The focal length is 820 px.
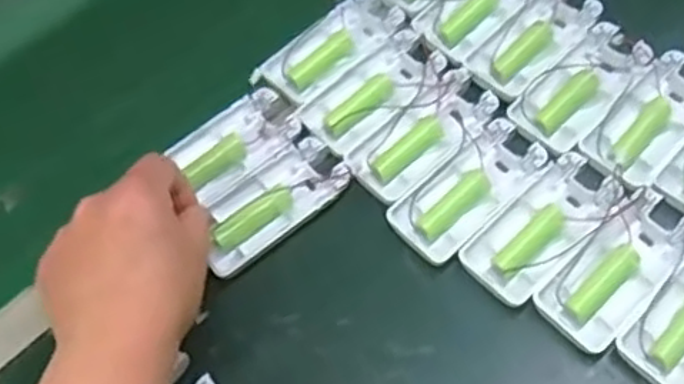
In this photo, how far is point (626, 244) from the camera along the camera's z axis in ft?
1.42

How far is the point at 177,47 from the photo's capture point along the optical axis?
0.59 metres

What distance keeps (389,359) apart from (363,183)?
4.04 inches

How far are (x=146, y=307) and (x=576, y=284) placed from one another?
0.716 ft

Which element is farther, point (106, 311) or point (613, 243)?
point (613, 243)

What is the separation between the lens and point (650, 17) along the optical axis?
0.54 metres

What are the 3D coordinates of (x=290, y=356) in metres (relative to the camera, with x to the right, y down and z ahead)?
(-0.027, 0.087, 0.442)

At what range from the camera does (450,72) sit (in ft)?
1.65

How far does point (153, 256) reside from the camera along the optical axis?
0.39 m

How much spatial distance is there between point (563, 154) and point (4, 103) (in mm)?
383

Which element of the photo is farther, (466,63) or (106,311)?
(466,63)

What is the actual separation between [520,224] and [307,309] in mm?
127

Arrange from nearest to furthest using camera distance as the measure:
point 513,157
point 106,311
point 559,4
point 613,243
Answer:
point 106,311 → point 613,243 → point 513,157 → point 559,4

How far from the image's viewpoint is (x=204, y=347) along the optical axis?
0.45 meters

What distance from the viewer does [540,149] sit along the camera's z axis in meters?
0.47

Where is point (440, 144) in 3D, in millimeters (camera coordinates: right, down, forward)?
(59, -28, 488)

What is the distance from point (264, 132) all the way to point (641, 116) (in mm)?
229

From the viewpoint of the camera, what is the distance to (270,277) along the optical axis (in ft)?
1.51

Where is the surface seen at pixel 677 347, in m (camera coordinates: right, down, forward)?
(0.170, 0.079, 0.407)

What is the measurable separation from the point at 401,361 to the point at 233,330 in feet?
0.31

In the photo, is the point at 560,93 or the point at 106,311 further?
the point at 560,93

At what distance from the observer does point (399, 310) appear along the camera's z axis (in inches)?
17.64

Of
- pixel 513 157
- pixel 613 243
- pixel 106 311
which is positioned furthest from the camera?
pixel 513 157
